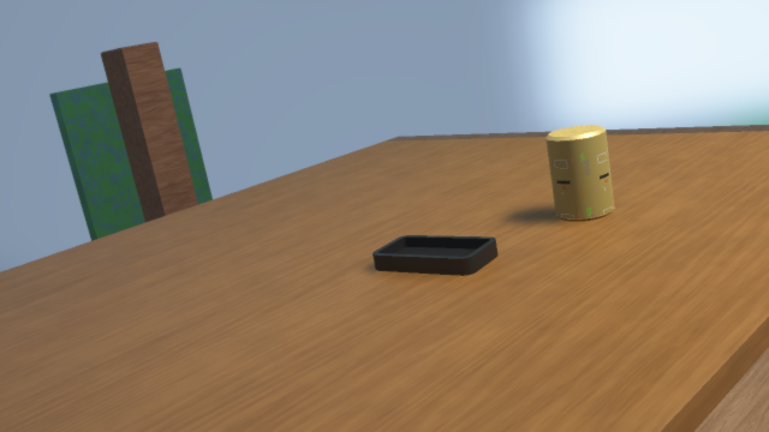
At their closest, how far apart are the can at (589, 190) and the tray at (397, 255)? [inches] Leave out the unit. 5
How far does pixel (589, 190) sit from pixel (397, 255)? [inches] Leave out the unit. 10
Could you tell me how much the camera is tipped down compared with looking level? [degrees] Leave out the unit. 14
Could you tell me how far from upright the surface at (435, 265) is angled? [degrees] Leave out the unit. 0
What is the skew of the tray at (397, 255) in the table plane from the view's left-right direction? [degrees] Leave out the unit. 36
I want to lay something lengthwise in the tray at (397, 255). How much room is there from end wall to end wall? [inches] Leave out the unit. 5
